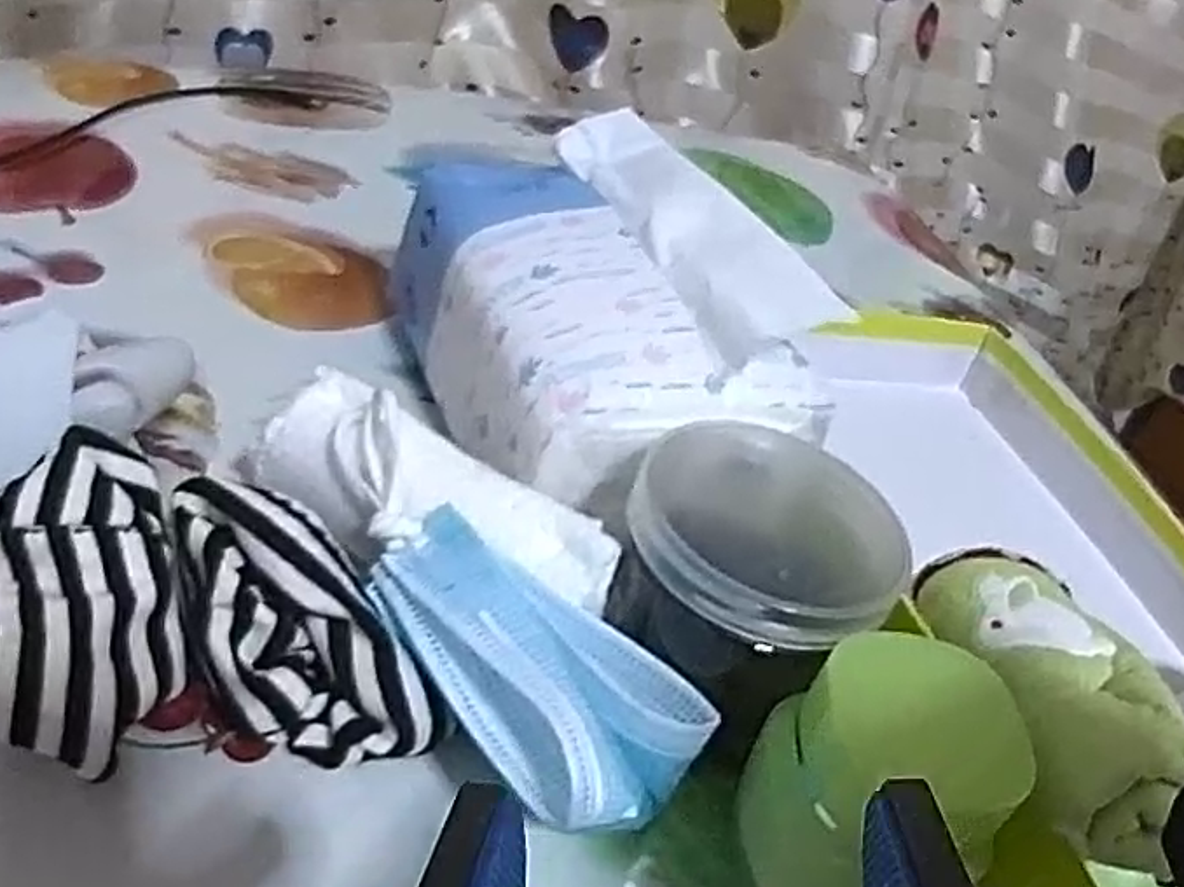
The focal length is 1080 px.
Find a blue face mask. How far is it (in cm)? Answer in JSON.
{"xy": [571, 715], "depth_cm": 21.0}
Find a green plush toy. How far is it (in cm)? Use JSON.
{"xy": [1115, 746], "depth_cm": 22.7}
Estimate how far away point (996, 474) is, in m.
0.426
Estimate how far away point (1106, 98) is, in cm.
85.1
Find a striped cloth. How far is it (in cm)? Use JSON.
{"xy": [301, 659], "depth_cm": 22.4}
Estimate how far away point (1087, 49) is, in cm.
81.2
